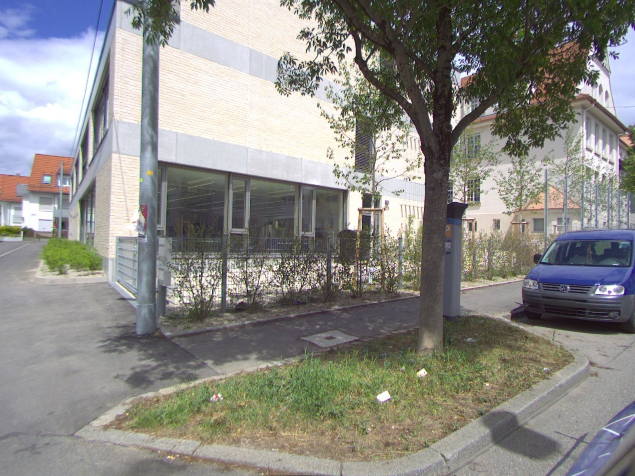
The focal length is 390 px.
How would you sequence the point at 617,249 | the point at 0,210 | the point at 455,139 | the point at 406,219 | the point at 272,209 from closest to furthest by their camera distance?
the point at 455,139
the point at 617,249
the point at 406,219
the point at 272,209
the point at 0,210

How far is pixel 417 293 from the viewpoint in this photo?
923cm

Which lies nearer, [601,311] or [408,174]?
[601,311]

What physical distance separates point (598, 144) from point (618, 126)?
650 cm

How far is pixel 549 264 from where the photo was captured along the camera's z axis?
8014 millimetres

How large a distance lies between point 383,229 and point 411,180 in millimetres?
12494

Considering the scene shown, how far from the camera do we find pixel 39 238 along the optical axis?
148ft

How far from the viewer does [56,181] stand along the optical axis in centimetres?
4912

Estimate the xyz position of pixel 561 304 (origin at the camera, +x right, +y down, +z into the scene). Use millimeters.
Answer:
(4285, 1133, 7165)

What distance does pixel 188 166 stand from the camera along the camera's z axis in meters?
12.9

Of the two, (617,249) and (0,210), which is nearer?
(617,249)

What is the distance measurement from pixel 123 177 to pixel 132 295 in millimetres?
4128

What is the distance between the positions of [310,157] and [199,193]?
6831 millimetres

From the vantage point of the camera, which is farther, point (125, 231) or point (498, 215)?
point (498, 215)

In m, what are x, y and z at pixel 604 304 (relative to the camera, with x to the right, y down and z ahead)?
(4.74, 1.06, 6.77)

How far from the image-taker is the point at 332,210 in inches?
741

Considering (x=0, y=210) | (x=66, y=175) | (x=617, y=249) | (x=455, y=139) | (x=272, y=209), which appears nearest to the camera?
(x=455, y=139)

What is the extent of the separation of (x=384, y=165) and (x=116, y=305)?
693 cm

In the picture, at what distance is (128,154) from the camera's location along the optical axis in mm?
11382

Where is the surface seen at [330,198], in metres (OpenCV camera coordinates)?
(0.62, -1.81, 18.84)

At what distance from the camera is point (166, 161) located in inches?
488

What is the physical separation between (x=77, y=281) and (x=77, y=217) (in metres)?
17.6

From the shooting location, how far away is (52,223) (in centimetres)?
4858
